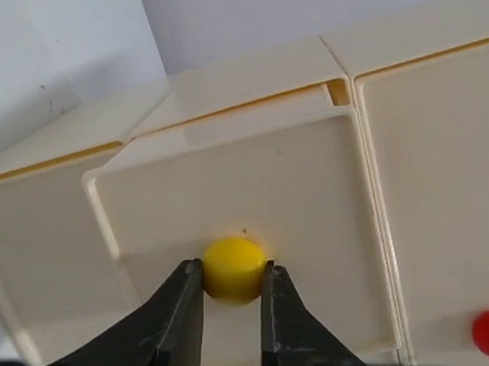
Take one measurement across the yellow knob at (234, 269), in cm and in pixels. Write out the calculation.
Real span ≈ 1.9 cm
Endpoints: (234, 237), (234, 303)
Span in pixels = 303 − 237 = 66 px
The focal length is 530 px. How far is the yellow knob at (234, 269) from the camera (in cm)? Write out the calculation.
Distance = focal length × real span ÷ span in pixels = 530 × 1.9 ÷ 66 = 15.3 cm
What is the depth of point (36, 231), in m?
0.20
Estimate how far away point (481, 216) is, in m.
0.19
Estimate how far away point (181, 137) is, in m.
0.17
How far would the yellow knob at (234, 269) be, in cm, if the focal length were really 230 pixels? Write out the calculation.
Distance = focal length × real span ÷ span in pixels = 230 × 1.9 ÷ 66 = 6.6 cm
